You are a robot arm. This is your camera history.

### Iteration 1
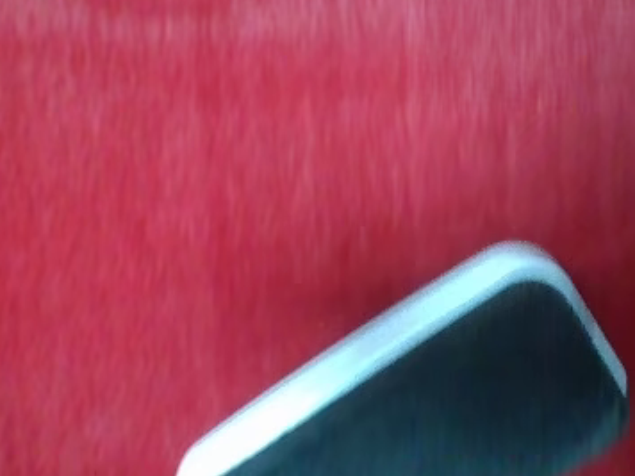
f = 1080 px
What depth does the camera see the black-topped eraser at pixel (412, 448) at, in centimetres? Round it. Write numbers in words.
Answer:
thirty centimetres
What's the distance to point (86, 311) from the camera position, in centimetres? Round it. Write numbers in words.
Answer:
thirty-one centimetres
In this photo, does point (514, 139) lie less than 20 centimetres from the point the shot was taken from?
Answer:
no

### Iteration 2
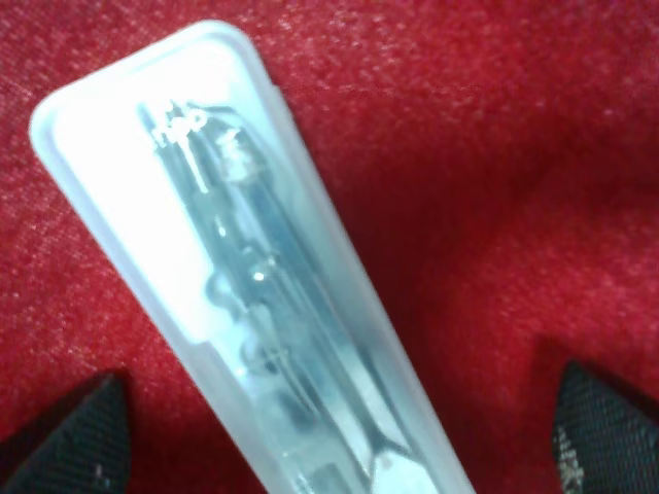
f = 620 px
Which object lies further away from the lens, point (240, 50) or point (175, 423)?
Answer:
point (175, 423)

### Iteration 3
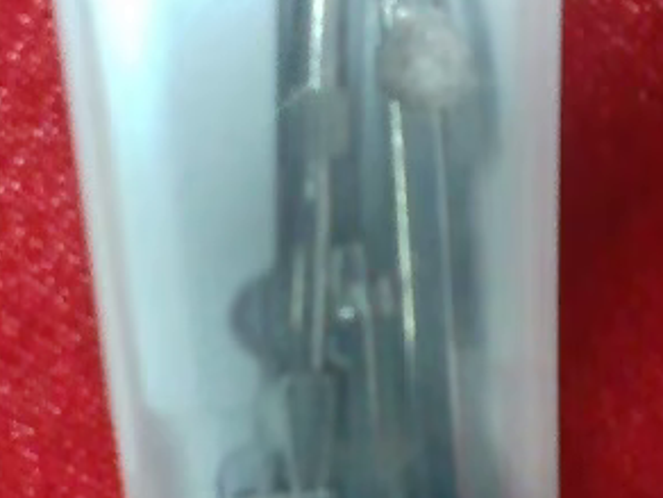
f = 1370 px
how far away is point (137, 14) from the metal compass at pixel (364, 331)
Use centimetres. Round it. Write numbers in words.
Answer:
three centimetres
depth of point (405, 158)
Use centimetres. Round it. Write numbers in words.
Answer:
ten centimetres
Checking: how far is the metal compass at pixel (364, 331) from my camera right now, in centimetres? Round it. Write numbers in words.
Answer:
ten centimetres
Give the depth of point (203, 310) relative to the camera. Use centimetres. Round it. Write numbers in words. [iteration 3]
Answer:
ten centimetres
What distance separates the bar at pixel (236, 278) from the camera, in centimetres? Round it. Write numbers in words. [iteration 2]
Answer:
eleven centimetres
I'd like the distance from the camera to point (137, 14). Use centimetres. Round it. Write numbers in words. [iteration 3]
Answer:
nine centimetres
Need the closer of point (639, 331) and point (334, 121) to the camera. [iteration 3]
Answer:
point (334, 121)
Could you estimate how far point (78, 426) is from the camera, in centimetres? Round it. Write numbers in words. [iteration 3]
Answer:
eleven centimetres
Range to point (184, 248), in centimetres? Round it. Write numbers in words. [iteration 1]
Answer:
thirty-one centimetres
